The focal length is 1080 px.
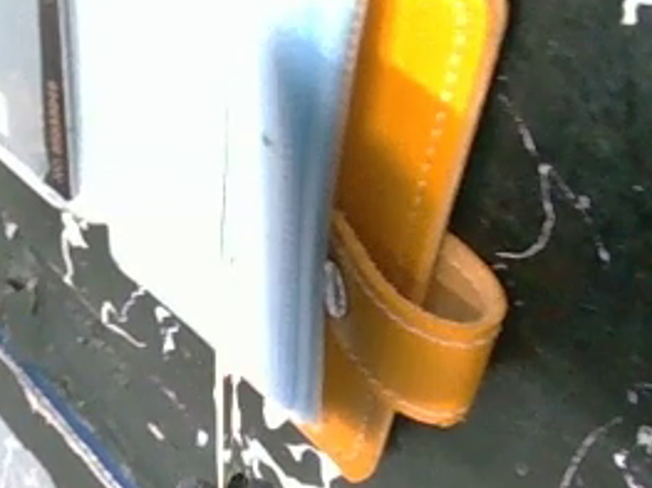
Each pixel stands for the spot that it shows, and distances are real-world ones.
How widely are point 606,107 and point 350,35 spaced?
0.033m

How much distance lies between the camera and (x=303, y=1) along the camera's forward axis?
0.473ft

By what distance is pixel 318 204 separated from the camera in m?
0.157

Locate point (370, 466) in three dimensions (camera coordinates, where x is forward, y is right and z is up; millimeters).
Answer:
(198, 8, -42)

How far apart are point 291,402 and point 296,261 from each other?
0.107 ft

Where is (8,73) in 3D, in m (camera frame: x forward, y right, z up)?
(0.224, -0.065, 0.035)

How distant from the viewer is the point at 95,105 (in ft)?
0.664

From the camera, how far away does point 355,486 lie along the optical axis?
214 mm

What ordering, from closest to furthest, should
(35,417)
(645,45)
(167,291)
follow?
(645,45) → (167,291) → (35,417)

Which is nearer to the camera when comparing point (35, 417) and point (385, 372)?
point (385, 372)

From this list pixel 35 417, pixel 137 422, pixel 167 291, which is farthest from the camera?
pixel 35 417

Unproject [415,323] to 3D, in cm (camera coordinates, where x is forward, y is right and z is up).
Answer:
(15.7, 1.3, -1.2)

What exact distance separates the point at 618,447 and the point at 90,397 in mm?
207

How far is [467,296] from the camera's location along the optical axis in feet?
0.514

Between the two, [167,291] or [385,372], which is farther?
[167,291]

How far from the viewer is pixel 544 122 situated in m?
0.139

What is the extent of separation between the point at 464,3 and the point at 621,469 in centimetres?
6.9

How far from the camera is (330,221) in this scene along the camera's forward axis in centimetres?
16.2

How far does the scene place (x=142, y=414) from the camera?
0.295 m

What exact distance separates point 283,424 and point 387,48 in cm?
10.5

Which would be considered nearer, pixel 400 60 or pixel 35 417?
pixel 400 60

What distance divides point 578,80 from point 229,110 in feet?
0.188

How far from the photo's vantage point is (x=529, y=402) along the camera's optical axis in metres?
0.163
